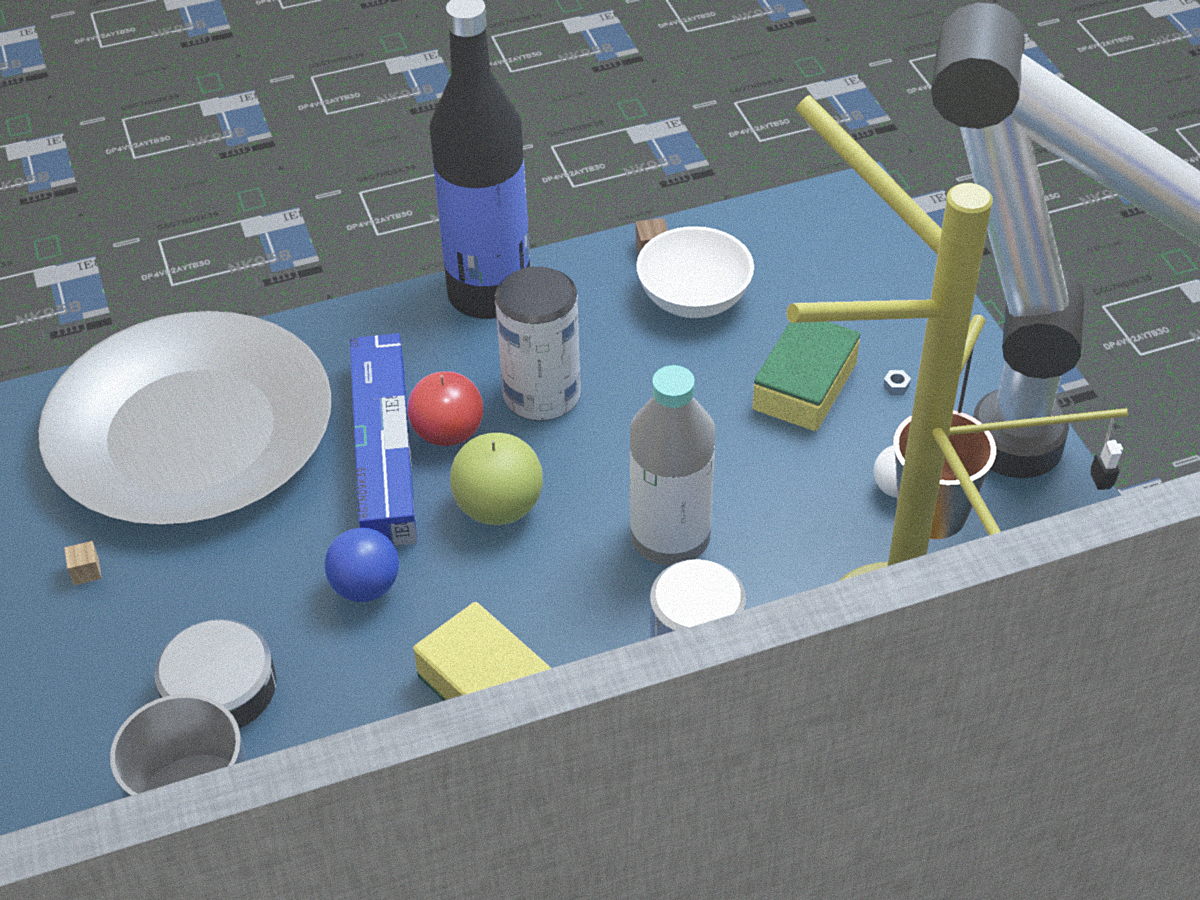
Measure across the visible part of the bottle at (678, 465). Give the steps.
True size ~ 6.2 cm
Endpoints: (630, 465), (713, 465)
Apparent size = 713 - 630 = 83 px
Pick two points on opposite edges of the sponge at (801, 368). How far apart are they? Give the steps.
True size ~ 6.5 cm
Endpoints: (772, 351), (840, 390)
Apparent size = sqrt((840 - 772)**2 + (390 - 351)**2) = 78 px
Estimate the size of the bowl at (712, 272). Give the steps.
True size ~ 10.1 cm
Endpoints: (638, 272), (752, 272)
Apparent size = 752 - 638 = 114 px
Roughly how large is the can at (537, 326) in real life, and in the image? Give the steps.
True size ~ 13.0 cm
Endpoints: (533, 267), (545, 419)
Apparent size = sqrt((545 - 533)**2 + (419 - 267)**2) = 152 px
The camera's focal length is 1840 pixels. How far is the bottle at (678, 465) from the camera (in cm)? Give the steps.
Depth = focal length * true size / apparent size = 1840 * 6.2 / 83 = 137.4 cm
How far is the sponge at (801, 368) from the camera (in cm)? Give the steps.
Depth = focal length * true size / apparent size = 1840 * 6.5 / 78 = 153.3 cm
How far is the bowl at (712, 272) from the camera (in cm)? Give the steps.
Depth = focal length * true size / apparent size = 1840 * 10.1 / 114 = 163.0 cm
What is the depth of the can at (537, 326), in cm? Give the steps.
Depth = focal length * true size / apparent size = 1840 * 13.0 / 152 = 157.4 cm
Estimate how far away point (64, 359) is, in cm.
277.7
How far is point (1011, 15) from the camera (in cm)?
125.4
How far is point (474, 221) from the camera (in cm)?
154.7
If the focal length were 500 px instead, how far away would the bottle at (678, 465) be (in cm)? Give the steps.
Depth = focal length * true size / apparent size = 500 * 6.2 / 83 = 37.3 cm
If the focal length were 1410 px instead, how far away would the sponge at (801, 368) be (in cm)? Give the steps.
Depth = focal length * true size / apparent size = 1410 * 6.5 / 78 = 117.5 cm
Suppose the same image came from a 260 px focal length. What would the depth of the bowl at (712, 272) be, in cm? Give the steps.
Depth = focal length * true size / apparent size = 260 * 10.1 / 114 = 23.0 cm
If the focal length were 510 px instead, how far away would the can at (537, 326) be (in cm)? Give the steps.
Depth = focal length * true size / apparent size = 510 * 13.0 / 152 = 43.6 cm
